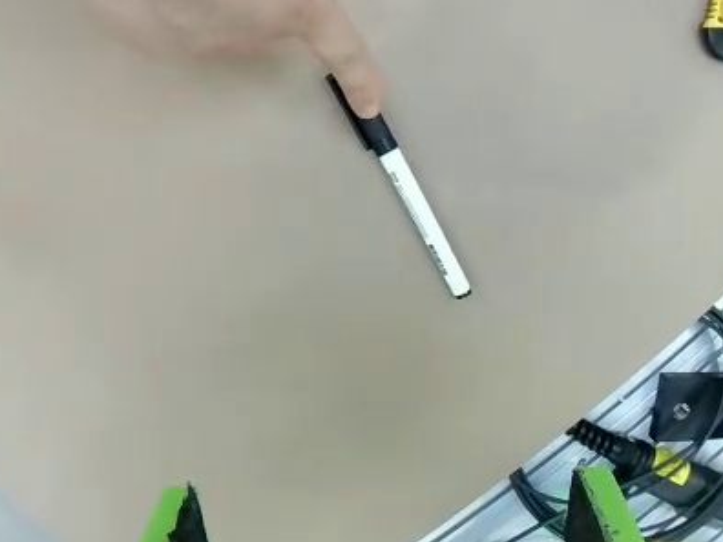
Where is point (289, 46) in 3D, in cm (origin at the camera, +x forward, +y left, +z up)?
(33.1, 3.8, 11.7)

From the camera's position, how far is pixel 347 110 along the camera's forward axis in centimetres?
33.5

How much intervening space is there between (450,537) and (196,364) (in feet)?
1.018

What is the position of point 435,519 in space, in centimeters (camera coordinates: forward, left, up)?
(38.9, -4.6, -15.4)

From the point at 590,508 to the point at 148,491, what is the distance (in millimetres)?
333

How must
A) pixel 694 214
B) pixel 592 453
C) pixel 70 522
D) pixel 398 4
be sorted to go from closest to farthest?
1. pixel 398 4
2. pixel 694 214
3. pixel 70 522
4. pixel 592 453

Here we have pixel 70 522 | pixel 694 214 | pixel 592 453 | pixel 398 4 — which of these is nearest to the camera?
pixel 398 4

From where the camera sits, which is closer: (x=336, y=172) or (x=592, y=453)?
(x=336, y=172)

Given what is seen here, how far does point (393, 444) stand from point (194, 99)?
22.5cm

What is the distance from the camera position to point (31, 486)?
1.264 feet

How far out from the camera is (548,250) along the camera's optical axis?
35.4 centimetres

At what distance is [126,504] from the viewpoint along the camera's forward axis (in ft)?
1.267

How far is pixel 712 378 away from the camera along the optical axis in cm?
51.1

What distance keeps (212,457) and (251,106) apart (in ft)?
0.672

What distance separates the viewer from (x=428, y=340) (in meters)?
0.364

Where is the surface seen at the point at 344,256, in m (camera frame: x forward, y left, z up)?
(0.354, 0.009, 0.008)

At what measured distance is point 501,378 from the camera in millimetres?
369

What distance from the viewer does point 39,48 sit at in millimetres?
328

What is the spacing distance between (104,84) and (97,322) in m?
0.135

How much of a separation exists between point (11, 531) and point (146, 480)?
4.372 feet

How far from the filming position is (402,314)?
1.185 feet

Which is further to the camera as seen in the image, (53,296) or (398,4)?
(53,296)
